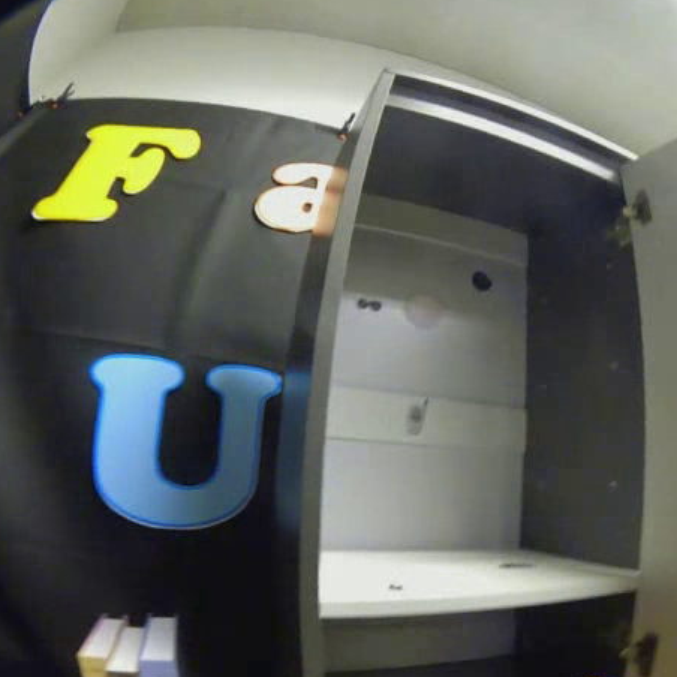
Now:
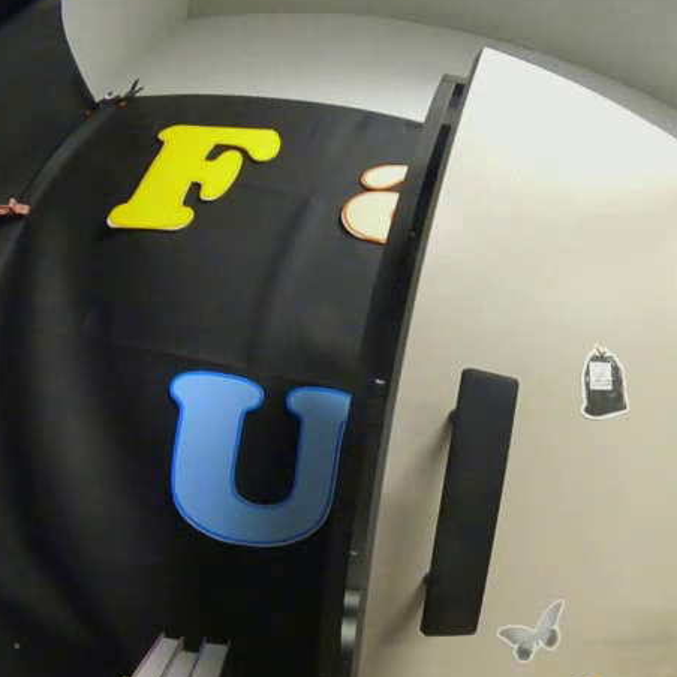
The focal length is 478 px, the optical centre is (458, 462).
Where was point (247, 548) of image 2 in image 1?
[175, 532]
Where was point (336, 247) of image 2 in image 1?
[251, 236]
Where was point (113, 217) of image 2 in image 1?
[38, 210]
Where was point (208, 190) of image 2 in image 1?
[132, 185]
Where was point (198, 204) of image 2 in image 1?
[121, 197]
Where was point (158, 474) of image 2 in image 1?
[80, 461]
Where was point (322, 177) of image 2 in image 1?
[238, 173]
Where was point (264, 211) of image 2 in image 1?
[184, 204]
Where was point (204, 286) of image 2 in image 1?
[125, 274]
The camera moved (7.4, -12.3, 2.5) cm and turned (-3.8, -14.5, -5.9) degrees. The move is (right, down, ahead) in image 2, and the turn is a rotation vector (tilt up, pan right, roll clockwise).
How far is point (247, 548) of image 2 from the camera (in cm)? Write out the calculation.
In image 1: (175, 532)
Lens distortion: too large to triangulate
Depth: about 72.1 cm
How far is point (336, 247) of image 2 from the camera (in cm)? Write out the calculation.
In image 1: (251, 236)
Lens distortion: too large to triangulate
Depth: about 75.6 cm
